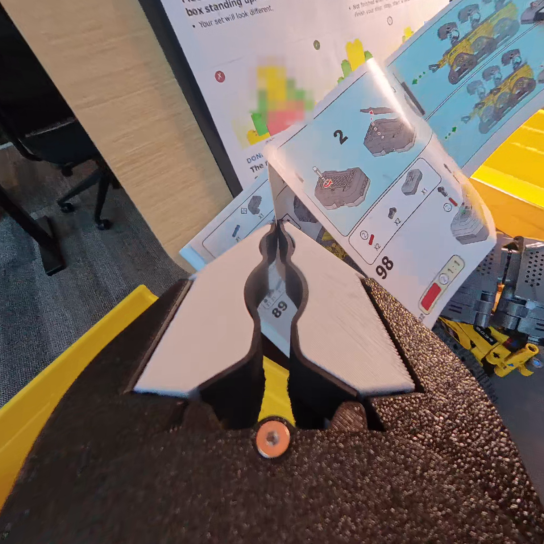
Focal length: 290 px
The range offset of the large white instruction poster at (x=272, y=19) beyond the open instruction booklet at (x=385, y=177) is 4.1 centimeters.
The surface at (x=427, y=87) lies at roughly 21.6 centimeters from the camera.
Between the large white instruction poster at (x=272, y=19) and the open instruction booklet at (x=385, y=177), the distance is 14.2 centimeters.
The estimated depth of the surface at (x=273, y=239) from the camera is 12.5 centimeters.
The distance separating the surface at (x=186, y=387) and the surface at (x=400, y=363) is roughly 5.0 centimeters.
Along the camera's viewing axis, the surface at (x=400, y=363) is 7.1 centimeters out.
The surface at (x=186, y=387) lies at roughly 6.7 centimeters from the camera.
